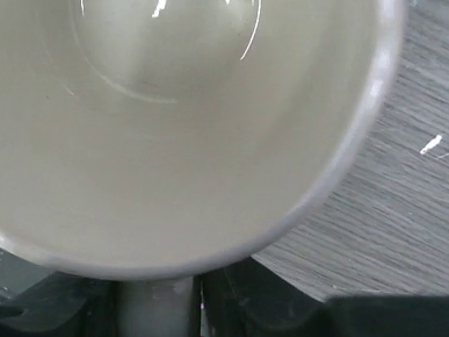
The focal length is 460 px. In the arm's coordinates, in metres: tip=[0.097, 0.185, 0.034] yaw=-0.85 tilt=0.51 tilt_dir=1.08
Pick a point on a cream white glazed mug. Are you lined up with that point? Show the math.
Cream white glazed mug: pixel (127, 80)
Spot straight below the gripper: (181, 194)
Offset right in the picture: about -0.014 m
Offset up in the picture: about 0.047 m
Picture right, in the arm's axes = (cos(yaw), sin(yaw)) = (cos(-0.85), sin(-0.85)) = (0.660, -0.751)
Picture up, in the arm's axes = (-sin(yaw), cos(yaw)) = (0.751, 0.660)
Move = offset right * picture right + offset up * picture up = -0.014 * (0.660, -0.751) + 0.047 * (0.751, 0.660) = (0.026, 0.042) m
Target = tip + move = (0.097, 0.185) + (0.026, 0.042) = (0.123, 0.227) m
Distance to move = sqrt(0.026^2 + 0.042^2) = 0.049 m
Lined up (within 0.02 m)? 0.049 >= 0.02, so no
